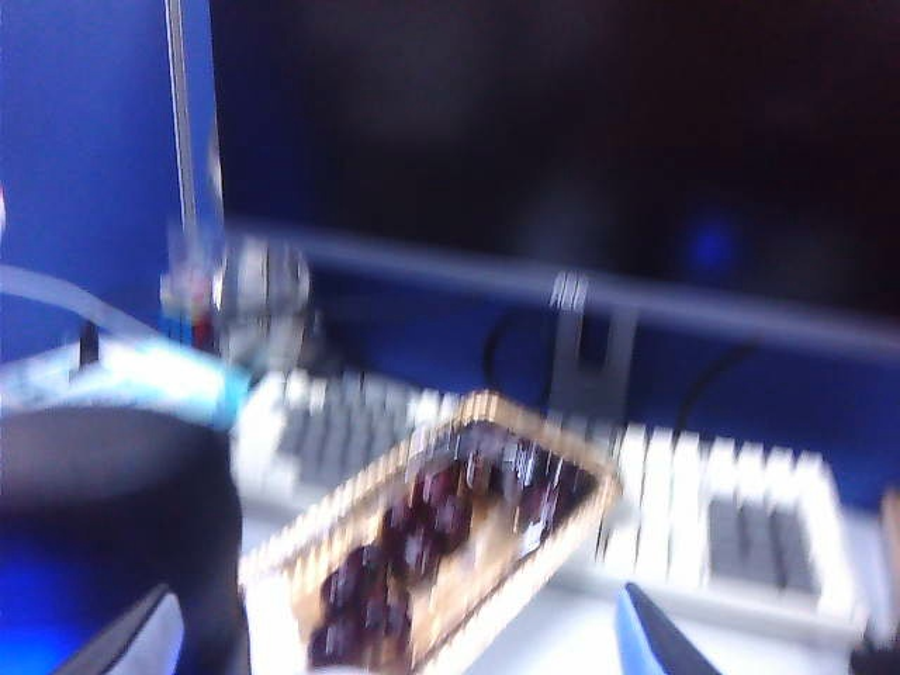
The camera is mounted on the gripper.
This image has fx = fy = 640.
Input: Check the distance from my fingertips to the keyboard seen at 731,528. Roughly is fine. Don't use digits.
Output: three hundred seventy-four millimetres
